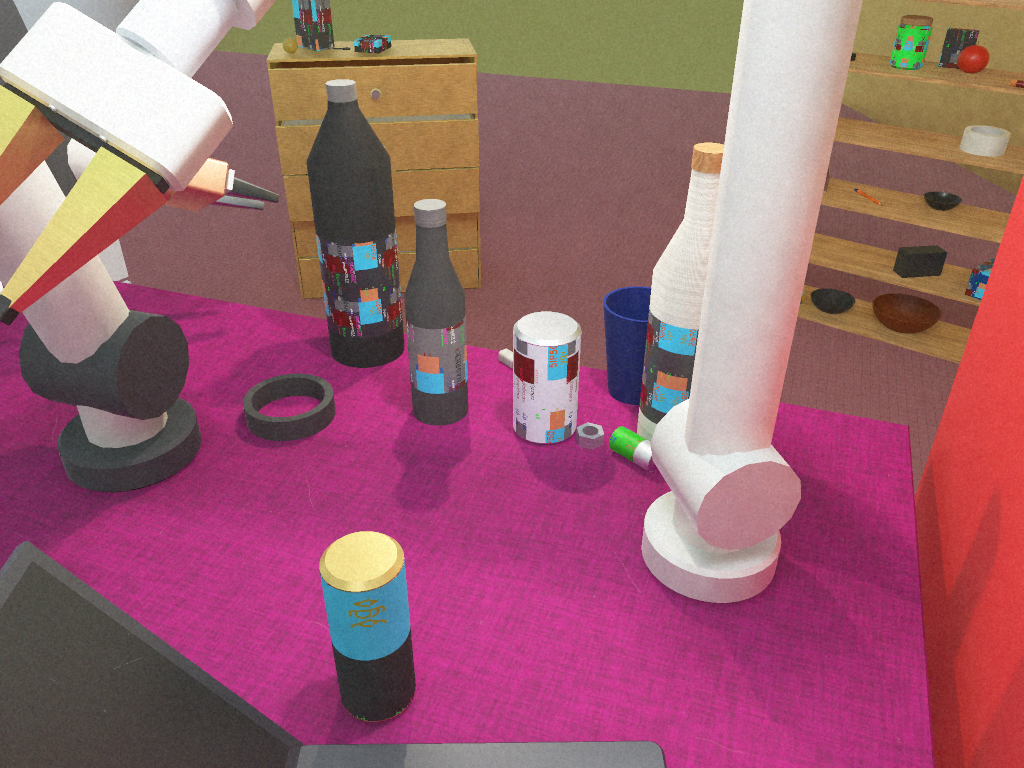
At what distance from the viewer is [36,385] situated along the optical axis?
75.6 centimetres

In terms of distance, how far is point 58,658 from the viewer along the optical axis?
1.425ft

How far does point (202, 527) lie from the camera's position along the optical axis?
2.447 ft

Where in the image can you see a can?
(369,624)

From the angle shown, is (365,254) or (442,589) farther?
(365,254)

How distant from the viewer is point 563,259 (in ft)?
9.285

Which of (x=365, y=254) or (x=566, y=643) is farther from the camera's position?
(x=365, y=254)

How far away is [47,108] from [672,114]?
13.997 ft

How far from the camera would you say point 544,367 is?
797mm

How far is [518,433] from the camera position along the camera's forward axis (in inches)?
33.70

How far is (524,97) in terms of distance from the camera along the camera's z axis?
469.6 centimetres

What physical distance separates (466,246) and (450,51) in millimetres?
555

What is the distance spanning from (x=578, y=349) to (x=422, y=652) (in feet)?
1.061

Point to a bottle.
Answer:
(355, 234)

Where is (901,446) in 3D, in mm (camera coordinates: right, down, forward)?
(395, 63, 850)

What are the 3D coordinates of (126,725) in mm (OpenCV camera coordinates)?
(-207, 183, 449)

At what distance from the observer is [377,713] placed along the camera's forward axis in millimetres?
570

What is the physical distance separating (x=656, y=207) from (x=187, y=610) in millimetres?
2843

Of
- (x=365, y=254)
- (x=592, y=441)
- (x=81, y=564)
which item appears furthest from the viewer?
(x=365, y=254)
